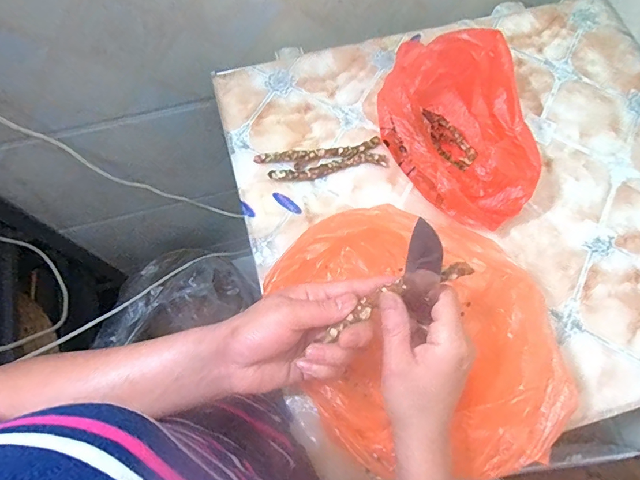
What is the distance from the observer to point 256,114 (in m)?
0.510

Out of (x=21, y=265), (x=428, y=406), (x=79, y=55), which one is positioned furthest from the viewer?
(x=21, y=265)

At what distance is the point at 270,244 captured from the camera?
1.455 ft

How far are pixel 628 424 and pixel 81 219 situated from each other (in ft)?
3.647

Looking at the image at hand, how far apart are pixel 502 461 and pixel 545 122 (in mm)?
392

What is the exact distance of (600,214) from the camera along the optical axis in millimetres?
464

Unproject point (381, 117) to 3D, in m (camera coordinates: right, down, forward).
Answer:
(0.070, -0.141, 0.466)

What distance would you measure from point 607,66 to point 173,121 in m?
0.639

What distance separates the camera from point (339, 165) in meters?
0.473

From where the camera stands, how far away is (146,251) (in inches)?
39.51

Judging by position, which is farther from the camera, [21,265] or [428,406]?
[21,265]

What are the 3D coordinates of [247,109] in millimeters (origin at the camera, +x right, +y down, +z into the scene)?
(-92, -164, 511)

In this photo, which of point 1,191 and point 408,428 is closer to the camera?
point 408,428

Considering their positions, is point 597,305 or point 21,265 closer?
point 597,305

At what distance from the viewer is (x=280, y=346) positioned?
29.4 cm

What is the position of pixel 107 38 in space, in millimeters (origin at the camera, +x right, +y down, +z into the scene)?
(-267, -254, 512)

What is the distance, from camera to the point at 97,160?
0.692m

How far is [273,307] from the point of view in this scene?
0.957 feet

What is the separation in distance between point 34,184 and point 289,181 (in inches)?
21.56

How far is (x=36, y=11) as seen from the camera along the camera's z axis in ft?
1.505

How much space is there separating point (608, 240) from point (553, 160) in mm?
110

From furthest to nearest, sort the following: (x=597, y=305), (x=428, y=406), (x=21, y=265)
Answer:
(x=21, y=265) → (x=597, y=305) → (x=428, y=406)

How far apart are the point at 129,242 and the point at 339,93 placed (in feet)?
2.222
